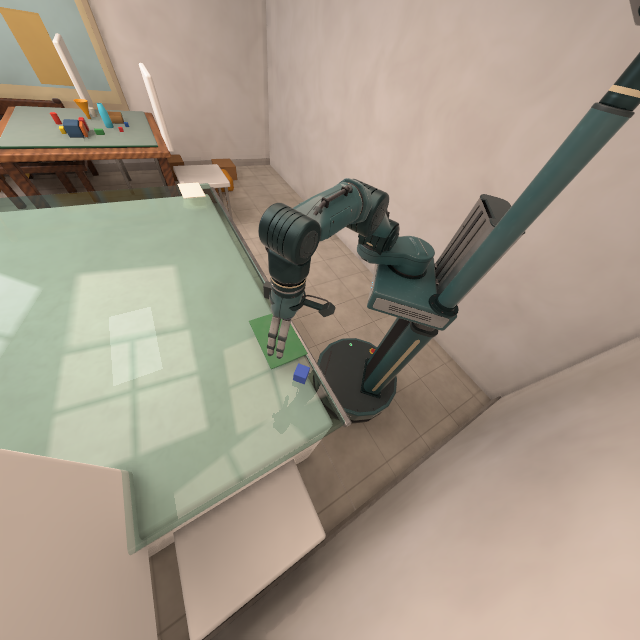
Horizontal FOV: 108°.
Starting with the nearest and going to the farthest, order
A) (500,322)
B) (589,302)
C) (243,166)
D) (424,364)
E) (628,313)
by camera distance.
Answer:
(628,313)
(589,302)
(500,322)
(424,364)
(243,166)

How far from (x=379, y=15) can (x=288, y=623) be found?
3.10m

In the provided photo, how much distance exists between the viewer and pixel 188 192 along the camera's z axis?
4.462 feet

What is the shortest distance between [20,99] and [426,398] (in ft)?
15.19

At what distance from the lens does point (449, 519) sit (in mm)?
611

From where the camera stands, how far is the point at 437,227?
168.6 centimetres

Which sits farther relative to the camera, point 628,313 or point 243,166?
point 243,166

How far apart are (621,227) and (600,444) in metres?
1.06

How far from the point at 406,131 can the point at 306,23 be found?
168.8 cm

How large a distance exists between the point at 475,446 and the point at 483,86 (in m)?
1.83

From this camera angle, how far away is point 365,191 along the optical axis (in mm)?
391

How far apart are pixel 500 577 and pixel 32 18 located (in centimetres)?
441.4

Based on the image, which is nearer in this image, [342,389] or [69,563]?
[69,563]

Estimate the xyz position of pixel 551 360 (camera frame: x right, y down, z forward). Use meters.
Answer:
(1.359, 0.238, 1.345)

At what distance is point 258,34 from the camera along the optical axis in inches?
107.16

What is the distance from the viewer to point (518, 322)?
1.43 metres

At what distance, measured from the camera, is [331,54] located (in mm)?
2020

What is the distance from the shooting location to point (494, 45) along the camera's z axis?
1140 mm

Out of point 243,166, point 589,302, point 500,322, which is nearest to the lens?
point 589,302

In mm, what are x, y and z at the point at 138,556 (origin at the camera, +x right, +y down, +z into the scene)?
(-400, 522, 505)

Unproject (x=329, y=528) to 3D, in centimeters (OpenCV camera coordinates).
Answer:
(4.8, 106.2, 116.7)

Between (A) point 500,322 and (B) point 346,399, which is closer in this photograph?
(B) point 346,399

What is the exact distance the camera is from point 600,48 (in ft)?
2.93
